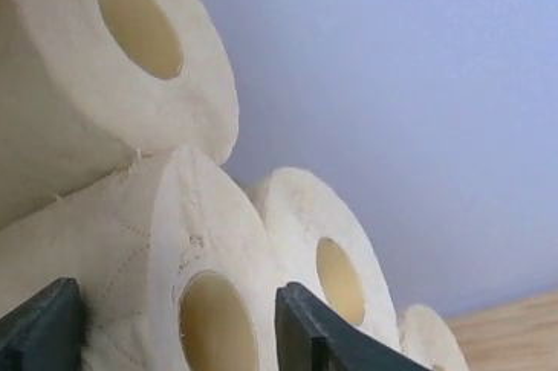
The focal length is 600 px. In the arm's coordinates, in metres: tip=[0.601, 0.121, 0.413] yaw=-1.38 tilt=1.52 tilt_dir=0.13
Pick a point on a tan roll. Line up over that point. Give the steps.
Tan roll: pixel (145, 362)
Going straight down, the gripper lands at: (187, 289)
Offset right in the picture ~ -0.011 m
Offset up in the picture ~ -0.022 m
Picture right, in the arm's axes = (cos(yaw), sin(yaw)) = (cos(-1.38), sin(-1.38)) = (0.190, -0.982)
Picture up, in the arm's axes = (-sin(yaw), cos(yaw)) = (0.982, 0.190)
Move = offset right * picture right + offset up * picture up = -0.011 * (0.190, -0.982) + (-0.022) * (0.982, 0.190) = (-0.024, 0.007) m
Goal = tip + move = (0.601, 0.121) + (-0.024, 0.007) = (0.577, 0.128) m
Distance to move = sqrt((-0.024)**2 + 0.007**2) = 0.025 m
Already lined up (within 0.02 m)? 0.025 >= 0.02, so no
